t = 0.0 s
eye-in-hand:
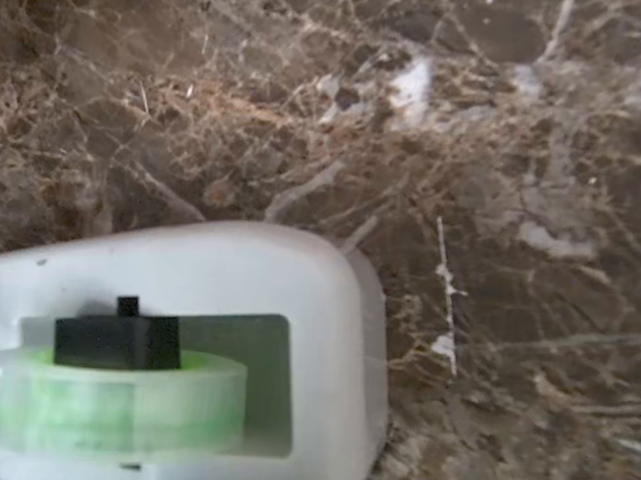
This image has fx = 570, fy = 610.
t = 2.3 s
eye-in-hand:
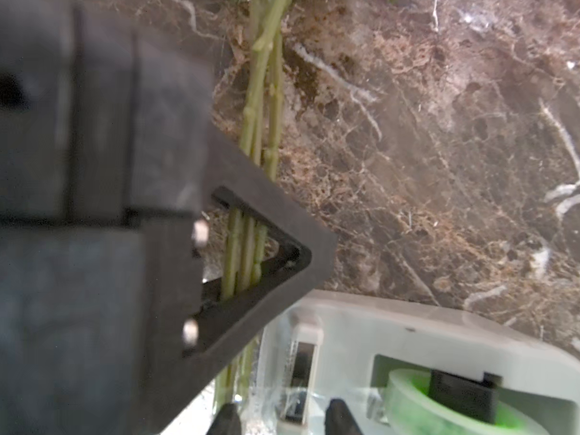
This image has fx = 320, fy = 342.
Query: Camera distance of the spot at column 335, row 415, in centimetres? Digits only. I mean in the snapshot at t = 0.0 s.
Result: 9.5
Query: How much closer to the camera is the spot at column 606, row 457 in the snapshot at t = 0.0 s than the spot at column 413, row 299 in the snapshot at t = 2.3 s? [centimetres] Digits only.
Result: 2.2
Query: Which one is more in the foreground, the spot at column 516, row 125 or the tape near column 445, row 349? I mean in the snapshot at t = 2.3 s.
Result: tape near column 445, row 349
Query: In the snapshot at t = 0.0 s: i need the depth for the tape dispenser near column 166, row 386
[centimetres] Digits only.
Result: 9.1
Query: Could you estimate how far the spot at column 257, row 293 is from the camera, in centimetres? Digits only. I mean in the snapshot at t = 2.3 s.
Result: 9.6
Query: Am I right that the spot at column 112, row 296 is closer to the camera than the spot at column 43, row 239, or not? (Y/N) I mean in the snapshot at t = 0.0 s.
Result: Y.
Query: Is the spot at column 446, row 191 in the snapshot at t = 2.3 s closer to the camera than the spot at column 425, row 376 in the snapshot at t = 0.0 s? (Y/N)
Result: N.
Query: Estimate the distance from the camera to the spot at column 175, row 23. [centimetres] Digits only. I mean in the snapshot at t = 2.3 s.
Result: 16.0
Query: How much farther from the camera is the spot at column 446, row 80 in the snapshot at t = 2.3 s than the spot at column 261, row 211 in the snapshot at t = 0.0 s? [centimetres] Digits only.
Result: 2.4
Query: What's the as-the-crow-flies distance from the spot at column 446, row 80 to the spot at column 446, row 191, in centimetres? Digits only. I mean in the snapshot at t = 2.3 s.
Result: 5.4
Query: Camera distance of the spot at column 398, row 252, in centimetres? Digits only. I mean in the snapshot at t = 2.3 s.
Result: 15.9
